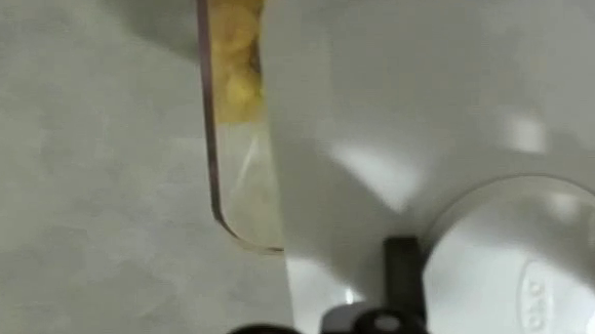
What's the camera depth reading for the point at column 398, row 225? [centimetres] around 17.2 centimeters
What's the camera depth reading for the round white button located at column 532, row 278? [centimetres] around 15.9 centimeters
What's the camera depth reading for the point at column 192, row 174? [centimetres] around 46.5 centimeters
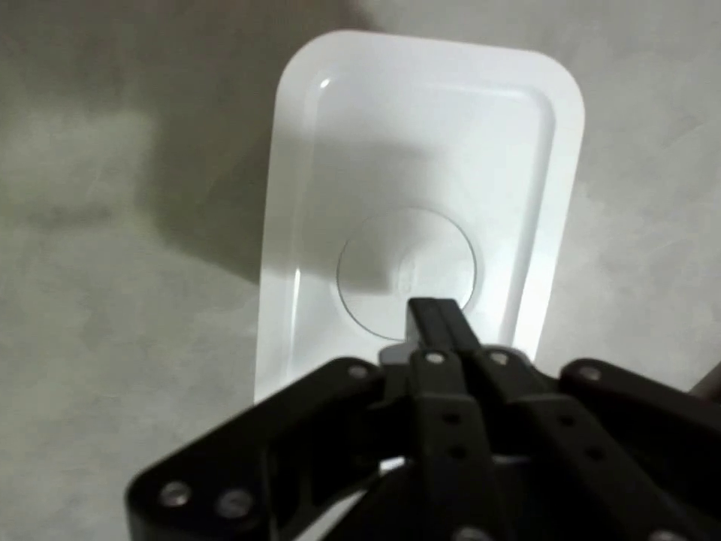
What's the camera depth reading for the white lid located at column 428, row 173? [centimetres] around 18.7 centimeters
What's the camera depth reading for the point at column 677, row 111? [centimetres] around 35.2 centimeters
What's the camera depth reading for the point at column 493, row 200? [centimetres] around 19.3 centimeters
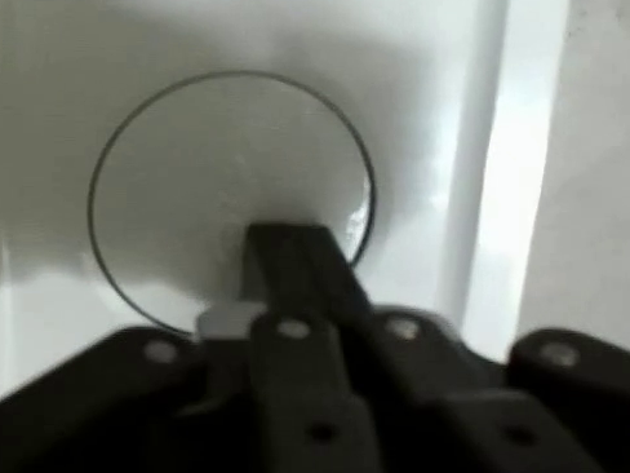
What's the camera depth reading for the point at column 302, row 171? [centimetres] around 17.9 centimeters
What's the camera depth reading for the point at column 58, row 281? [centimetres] around 17.8 centimeters
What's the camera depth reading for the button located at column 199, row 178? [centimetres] around 17.6 centimeters
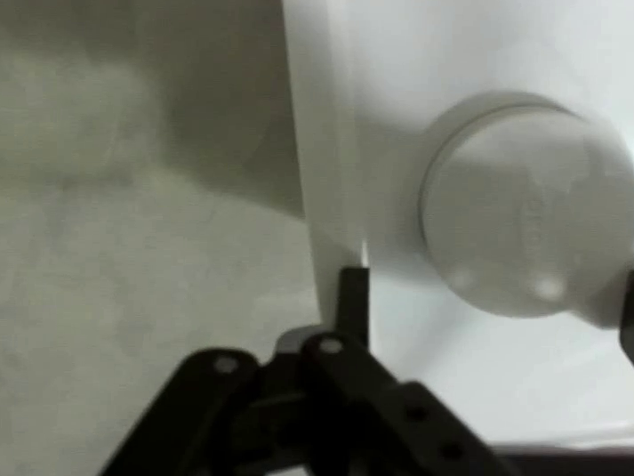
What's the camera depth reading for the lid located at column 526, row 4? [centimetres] around 14.8 centimeters
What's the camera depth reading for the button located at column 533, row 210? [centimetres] around 15.2 centimeters
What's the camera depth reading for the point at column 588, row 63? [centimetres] around 15.2 centimeters
